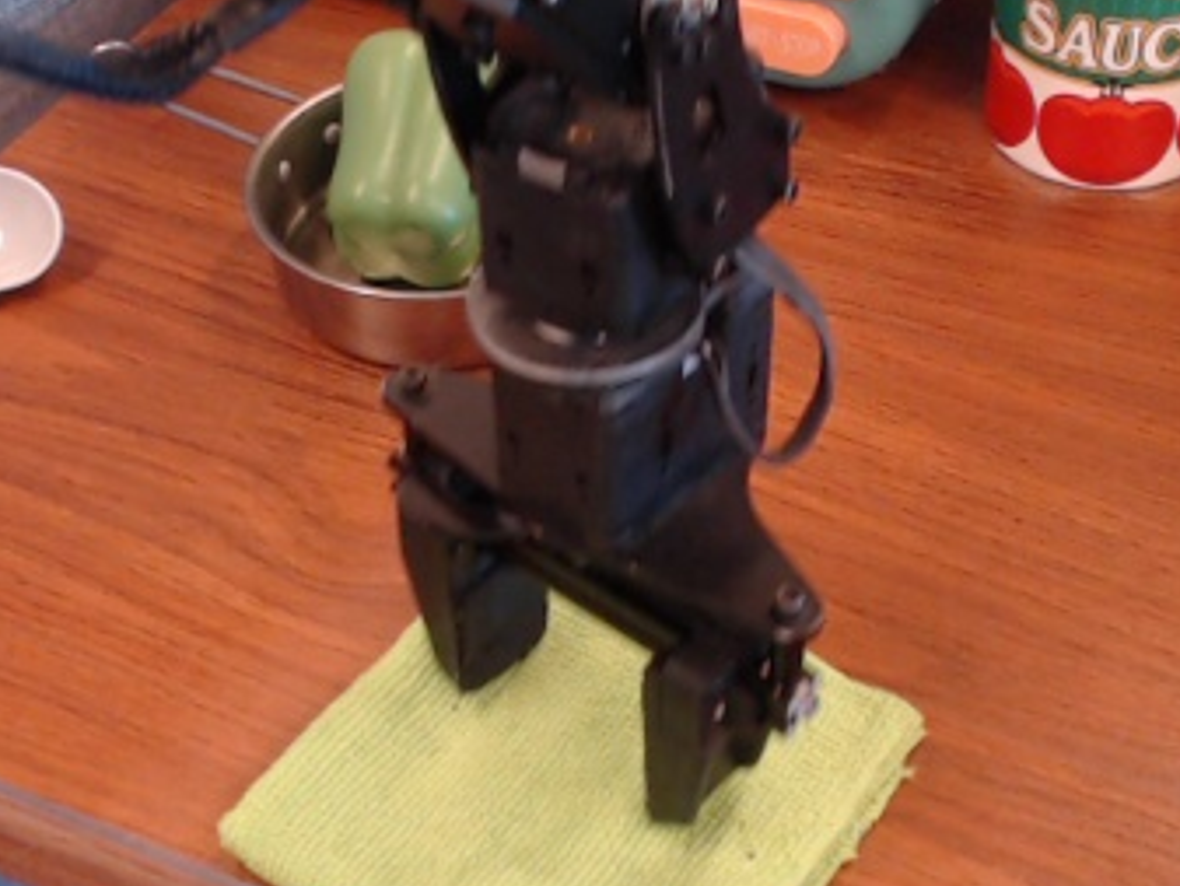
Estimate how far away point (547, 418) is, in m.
0.36
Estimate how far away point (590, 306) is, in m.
0.34
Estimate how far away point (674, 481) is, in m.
0.38
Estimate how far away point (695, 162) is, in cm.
32.4
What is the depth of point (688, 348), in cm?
35.2
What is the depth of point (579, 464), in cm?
36.6
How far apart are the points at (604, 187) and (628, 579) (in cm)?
9.5
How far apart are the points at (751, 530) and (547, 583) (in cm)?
4.8
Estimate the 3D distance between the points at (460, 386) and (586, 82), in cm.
8.5
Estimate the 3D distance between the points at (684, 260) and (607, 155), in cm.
2.4
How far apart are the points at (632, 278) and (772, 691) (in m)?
0.08
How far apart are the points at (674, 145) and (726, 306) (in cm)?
5.6
